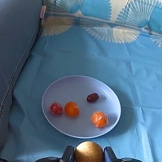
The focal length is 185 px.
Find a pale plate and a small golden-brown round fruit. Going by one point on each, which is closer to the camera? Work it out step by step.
Pale plate: at (110, 99), depth ≈ 49.2 cm
Small golden-brown round fruit: at (89, 156), depth ≈ 12.8 cm
Comparison: 12.8 < 49.2
Closer to the camera: small golden-brown round fruit
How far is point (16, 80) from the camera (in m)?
0.495
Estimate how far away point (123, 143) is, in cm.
42.9
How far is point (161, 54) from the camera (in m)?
0.711
